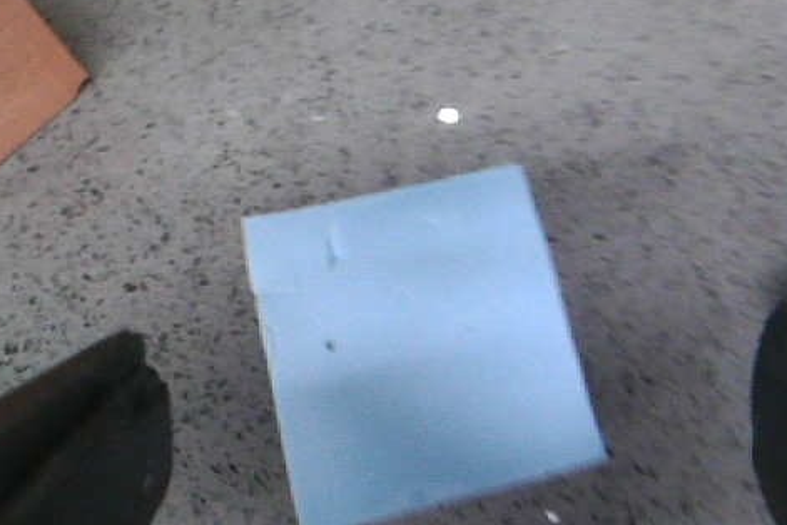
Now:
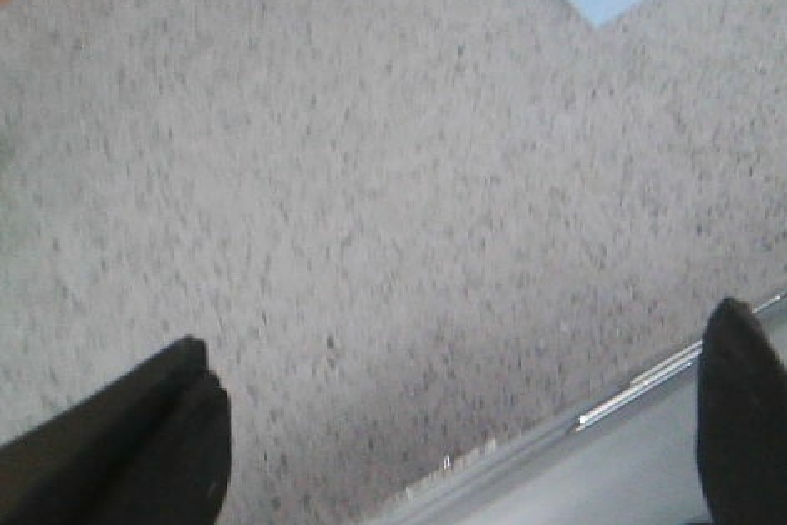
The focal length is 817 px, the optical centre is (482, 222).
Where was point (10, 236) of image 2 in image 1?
out of view
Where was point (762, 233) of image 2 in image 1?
out of view
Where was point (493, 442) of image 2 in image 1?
out of view
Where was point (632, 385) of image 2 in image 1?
out of view
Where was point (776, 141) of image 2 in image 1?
out of view
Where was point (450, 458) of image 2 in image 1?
out of view
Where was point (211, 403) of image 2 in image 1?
on the gripper
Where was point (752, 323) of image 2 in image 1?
on the gripper
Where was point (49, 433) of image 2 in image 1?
on the gripper
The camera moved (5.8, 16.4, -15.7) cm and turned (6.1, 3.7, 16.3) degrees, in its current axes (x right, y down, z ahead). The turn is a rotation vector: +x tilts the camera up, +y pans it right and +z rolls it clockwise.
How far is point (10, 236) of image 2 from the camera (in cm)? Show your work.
Match in image 1: out of view, so can't triangulate
Depth by eye ≈ 31.6 cm
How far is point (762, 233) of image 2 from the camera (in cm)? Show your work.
Match in image 1: out of view, so can't triangulate
Depth by eye ≈ 33.8 cm
